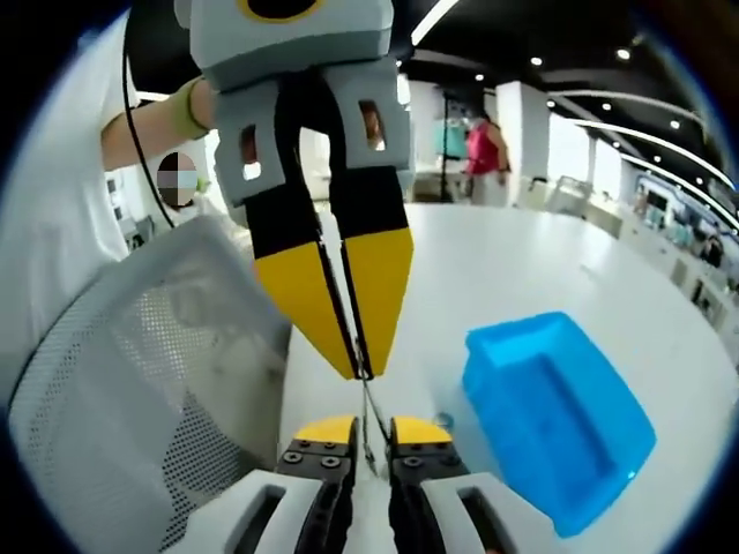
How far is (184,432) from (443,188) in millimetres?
2052

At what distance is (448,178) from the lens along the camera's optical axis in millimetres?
1921

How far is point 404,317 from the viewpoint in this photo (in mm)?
279

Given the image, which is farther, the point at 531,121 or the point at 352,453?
the point at 531,121

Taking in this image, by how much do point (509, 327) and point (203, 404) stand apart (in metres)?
0.26

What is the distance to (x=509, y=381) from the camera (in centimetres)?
18.9

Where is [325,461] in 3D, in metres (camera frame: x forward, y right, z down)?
(0.063, -0.015, 0.052)

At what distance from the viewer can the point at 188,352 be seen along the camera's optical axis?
152mm

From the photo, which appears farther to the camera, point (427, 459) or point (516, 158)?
point (516, 158)

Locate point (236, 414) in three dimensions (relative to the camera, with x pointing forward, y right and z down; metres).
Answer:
(0.164, -0.114, 0.099)

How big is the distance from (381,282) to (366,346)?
21 millimetres

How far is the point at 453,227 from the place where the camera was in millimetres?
554

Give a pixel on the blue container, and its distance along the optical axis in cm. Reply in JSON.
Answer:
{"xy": [554, 417], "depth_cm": 14.9}

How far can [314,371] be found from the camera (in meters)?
0.22

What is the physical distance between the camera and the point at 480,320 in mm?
270

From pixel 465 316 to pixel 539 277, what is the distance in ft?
0.67

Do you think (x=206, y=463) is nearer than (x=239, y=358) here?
Yes

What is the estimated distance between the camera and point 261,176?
0.225 ft
